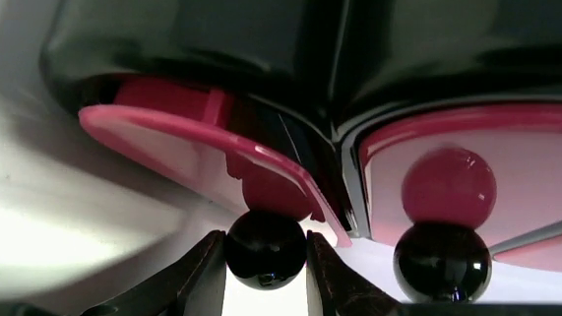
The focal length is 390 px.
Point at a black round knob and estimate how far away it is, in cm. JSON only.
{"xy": [441, 259], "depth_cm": 12.9}
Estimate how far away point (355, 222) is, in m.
0.168
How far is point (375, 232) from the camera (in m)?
0.180
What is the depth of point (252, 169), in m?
0.095
